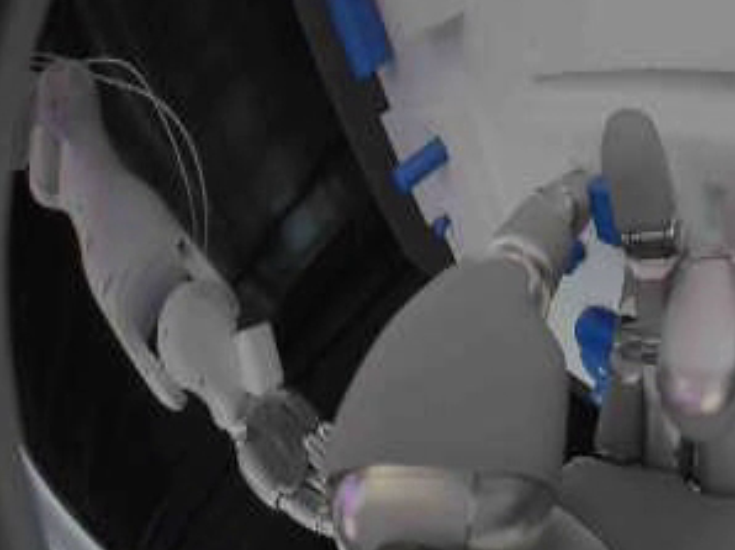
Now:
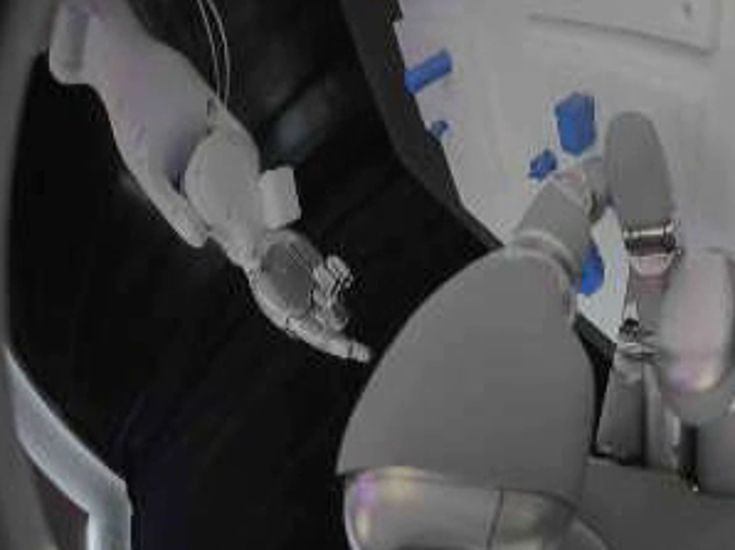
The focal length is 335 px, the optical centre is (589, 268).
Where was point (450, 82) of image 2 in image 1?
[448, 172]
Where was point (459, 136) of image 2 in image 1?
[466, 232]
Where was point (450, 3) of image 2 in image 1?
[439, 80]
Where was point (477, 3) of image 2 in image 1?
[471, 74]
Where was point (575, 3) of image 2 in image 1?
[605, 46]
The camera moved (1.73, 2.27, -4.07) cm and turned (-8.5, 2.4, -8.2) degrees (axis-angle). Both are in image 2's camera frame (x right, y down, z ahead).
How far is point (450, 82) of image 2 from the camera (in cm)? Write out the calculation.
Match in image 1: (448, 172)
Lens distortion: too large to triangulate
Depth by eye ≈ 25.5 cm
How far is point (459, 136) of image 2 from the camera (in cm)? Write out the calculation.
Match in image 1: (466, 232)
Lens distortion: too large to triangulate
Depth by eye ≈ 29.6 cm
